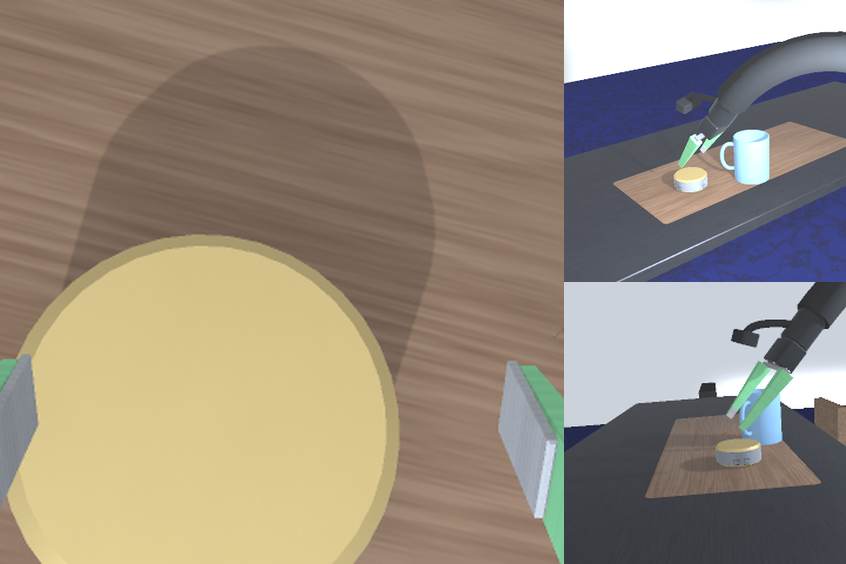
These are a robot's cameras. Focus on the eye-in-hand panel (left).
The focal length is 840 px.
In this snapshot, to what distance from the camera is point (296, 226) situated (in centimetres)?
22.9

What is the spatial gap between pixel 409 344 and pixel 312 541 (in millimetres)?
68

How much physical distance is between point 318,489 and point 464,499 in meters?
0.06

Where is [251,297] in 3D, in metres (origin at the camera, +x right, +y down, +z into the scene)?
(-0.007, 0.003, 0.185)

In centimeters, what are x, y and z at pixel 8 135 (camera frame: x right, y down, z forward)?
(-7.3, -3.9, 22.5)

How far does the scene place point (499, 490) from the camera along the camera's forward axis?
217mm

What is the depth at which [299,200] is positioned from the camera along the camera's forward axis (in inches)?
9.08

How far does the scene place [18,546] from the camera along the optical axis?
0.20 meters

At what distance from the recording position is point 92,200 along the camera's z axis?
0.731ft

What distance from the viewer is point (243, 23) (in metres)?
0.24

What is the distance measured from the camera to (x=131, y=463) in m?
0.17

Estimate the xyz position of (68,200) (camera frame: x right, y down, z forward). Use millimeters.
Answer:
(-56, -21, 222)

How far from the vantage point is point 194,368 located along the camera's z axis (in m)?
0.18

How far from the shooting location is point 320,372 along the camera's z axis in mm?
183
